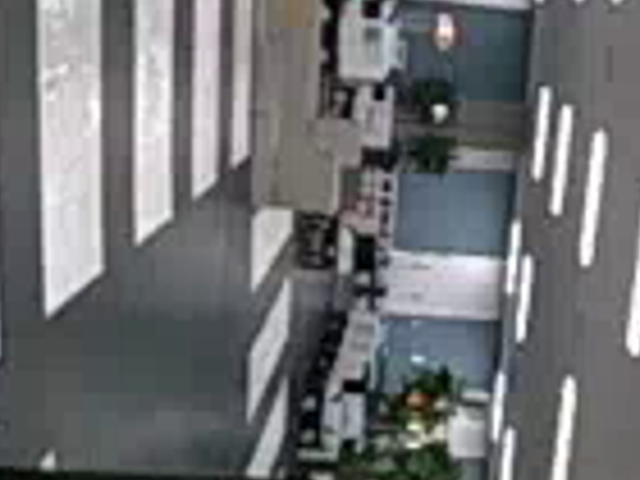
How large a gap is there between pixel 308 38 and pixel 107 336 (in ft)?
13.473

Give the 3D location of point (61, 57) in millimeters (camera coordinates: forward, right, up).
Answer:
(3294, -759, 555)

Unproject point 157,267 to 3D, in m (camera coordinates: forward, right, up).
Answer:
(4.570, -0.674, -0.125)

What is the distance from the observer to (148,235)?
4.430 meters

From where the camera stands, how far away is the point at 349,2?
9.079 m

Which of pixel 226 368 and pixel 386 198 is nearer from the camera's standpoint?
pixel 226 368

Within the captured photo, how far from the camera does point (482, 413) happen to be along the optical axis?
11.294 m

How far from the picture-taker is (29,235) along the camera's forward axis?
3153mm

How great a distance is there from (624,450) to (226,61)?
12.071 ft

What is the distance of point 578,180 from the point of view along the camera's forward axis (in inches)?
370.74

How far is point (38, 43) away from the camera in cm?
310.4

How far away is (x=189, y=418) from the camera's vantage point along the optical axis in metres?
5.374

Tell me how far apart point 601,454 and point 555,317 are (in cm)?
261.7

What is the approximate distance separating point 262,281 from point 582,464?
3.047 m

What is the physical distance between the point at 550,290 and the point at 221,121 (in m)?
5.131

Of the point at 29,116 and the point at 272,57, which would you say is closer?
the point at 29,116

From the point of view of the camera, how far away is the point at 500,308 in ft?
36.870

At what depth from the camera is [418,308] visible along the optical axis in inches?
445.52

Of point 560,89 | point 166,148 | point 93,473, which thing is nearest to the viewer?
point 93,473

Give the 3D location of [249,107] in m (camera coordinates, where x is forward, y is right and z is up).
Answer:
(6.547, -0.410, 0.832)

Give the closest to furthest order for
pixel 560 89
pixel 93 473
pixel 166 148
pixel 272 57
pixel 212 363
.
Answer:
1. pixel 93 473
2. pixel 166 148
3. pixel 212 363
4. pixel 272 57
5. pixel 560 89

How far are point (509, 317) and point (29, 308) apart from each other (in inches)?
332.94

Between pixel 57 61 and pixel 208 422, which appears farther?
pixel 208 422
